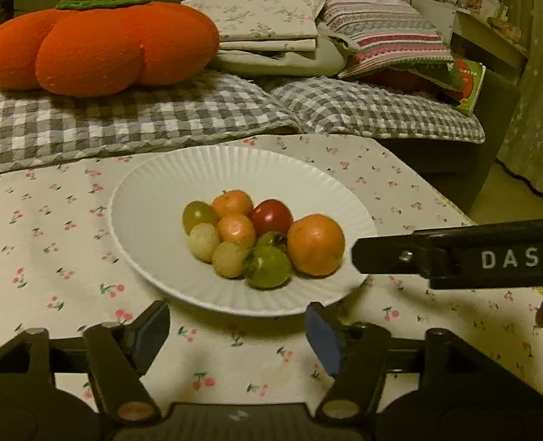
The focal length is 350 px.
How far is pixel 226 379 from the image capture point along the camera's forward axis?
19.4 centimetres

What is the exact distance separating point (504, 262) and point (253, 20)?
65.1 cm

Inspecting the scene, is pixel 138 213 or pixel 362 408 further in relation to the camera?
pixel 138 213

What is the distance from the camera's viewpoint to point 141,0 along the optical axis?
1.316 ft

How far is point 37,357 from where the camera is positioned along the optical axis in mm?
68

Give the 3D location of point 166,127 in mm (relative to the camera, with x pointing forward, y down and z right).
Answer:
(391, -112, -123)

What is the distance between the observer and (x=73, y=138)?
1.102 ft

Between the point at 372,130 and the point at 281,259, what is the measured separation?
410mm

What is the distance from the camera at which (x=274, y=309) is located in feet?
0.642

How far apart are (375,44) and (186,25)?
1.314 feet

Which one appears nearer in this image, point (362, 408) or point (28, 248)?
point (362, 408)

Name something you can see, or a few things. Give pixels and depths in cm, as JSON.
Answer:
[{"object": "green fruit", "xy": [268, 268], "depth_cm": 22.0}, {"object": "white ribbed plate", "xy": [149, 212], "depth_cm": 26.5}, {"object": "large orange", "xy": [316, 244], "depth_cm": 22.8}, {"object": "orange pumpkin cushion", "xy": [97, 48], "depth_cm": 31.6}]

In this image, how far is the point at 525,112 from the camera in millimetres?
1635

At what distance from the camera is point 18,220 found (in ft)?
0.825

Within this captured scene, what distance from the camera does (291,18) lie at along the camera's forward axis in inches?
23.26

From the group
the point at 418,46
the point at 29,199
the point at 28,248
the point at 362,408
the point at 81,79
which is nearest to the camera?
the point at 362,408

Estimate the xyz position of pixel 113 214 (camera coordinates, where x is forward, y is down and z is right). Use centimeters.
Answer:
(23.1, -0.5, -11.2)

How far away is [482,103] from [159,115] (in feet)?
2.693
